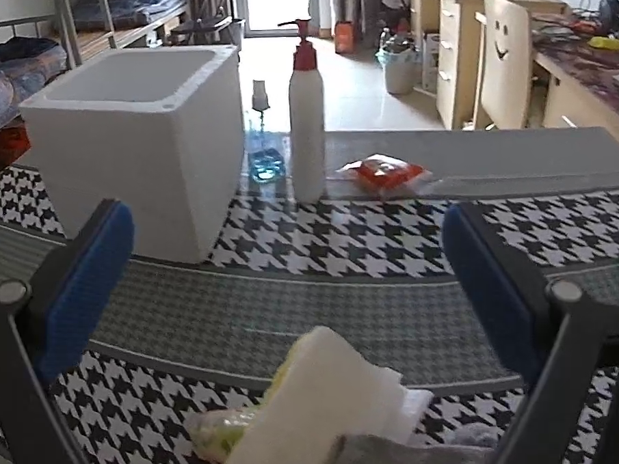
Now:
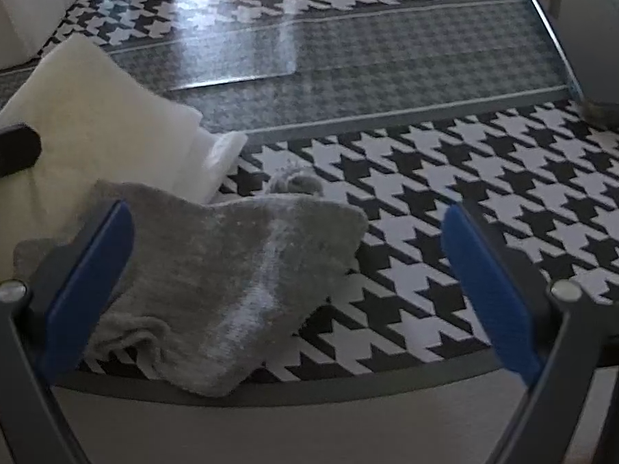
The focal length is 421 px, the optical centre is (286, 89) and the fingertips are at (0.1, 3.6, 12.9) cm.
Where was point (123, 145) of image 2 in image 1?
[353, 403]
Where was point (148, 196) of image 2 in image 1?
[378, 443]
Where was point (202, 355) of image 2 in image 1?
out of view
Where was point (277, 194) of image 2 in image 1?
[470, 446]
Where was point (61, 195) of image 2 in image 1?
[317, 444]
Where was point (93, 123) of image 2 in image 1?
[336, 389]
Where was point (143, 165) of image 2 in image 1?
[364, 415]
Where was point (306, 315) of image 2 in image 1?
out of view
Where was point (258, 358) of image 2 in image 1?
out of view
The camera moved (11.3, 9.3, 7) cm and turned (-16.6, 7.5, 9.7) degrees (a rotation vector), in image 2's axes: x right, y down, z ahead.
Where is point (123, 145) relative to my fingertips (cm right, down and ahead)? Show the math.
Match in image 1: (353, 403)
Lens distortion: too large to triangulate
Depth ≈ 17.4 cm
Right of the camera ≈ -7.2 cm
Down from the camera ≈ 2.5 cm
Offset = (right, down, depth) − fingertips = (-7.2, 2.5, 17.4) − (0.1, 3.6, 12.9) = (-7.3, -1.1, 4.5) cm
Between the fingers? no
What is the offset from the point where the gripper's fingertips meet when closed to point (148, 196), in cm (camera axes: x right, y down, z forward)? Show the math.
Match in image 1: (378, 443)
Lens distortion: too large to triangulate
Depth ≈ 16.1 cm
Right of the camera ≈ -5.6 cm
Down from the camera ≈ 4.4 cm
Offset = (right, down, depth) − fingertips = (-5.6, 4.4, 16.1) − (0.1, 3.6, 12.9) = (-5.7, 0.8, 3.2) cm
Between the fingers? no
